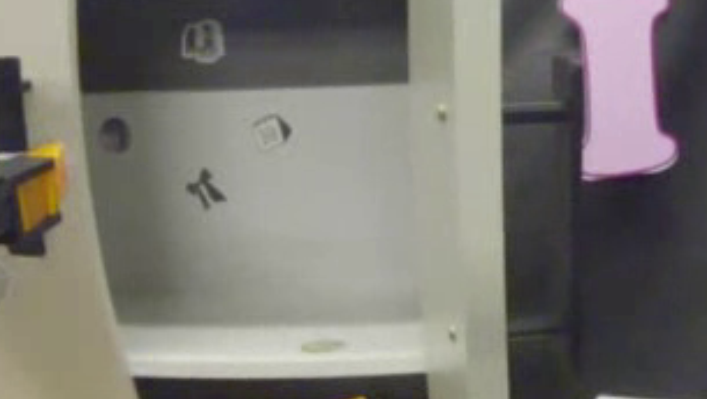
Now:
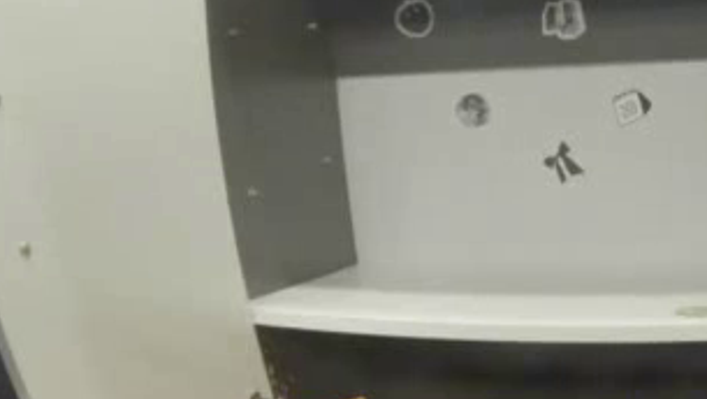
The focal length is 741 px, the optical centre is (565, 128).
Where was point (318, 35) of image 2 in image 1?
out of view
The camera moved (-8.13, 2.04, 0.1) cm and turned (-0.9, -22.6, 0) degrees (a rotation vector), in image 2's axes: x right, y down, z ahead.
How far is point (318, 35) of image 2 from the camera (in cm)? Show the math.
Match in image 1: out of view, so can't triangulate
Depth ≈ 80.6 cm
